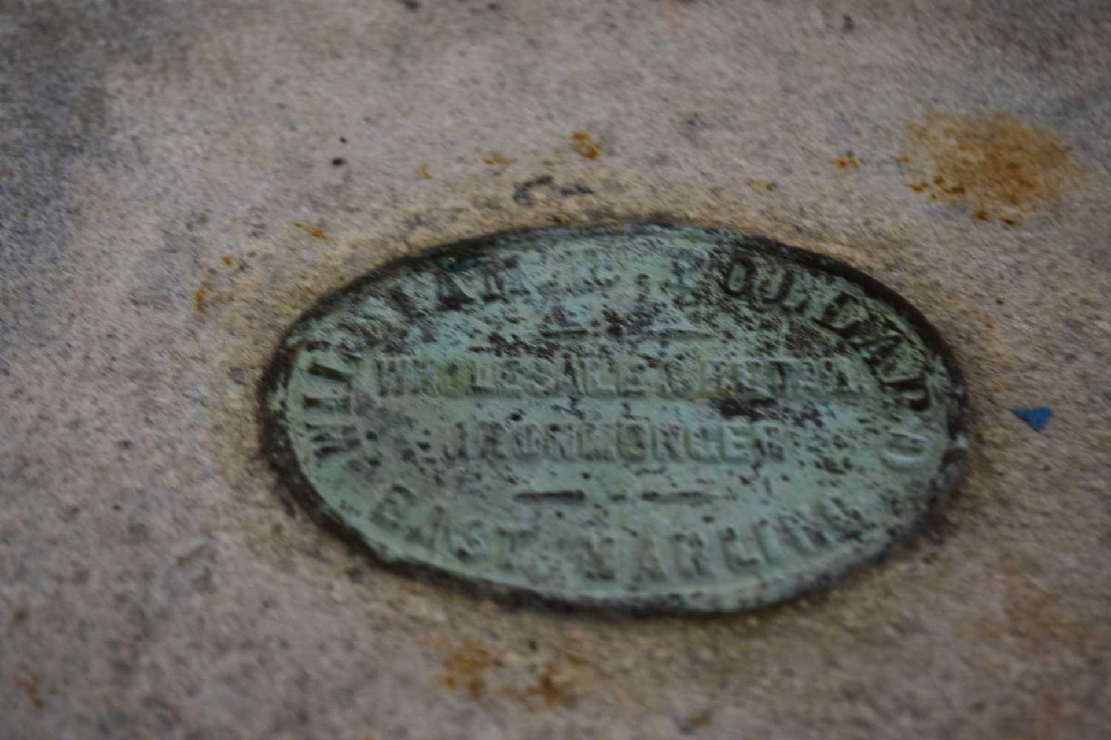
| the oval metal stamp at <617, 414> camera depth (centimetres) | 20.8 |
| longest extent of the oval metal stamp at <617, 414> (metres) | 0.090 |
